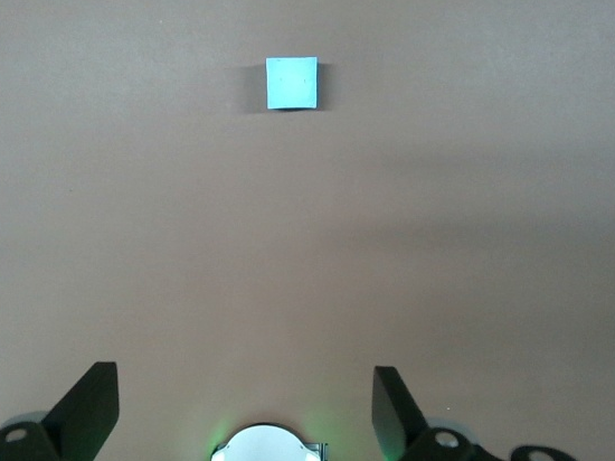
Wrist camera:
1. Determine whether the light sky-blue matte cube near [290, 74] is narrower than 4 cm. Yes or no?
No
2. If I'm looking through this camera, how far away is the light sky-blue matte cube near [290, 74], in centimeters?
Roughly 52.3 cm
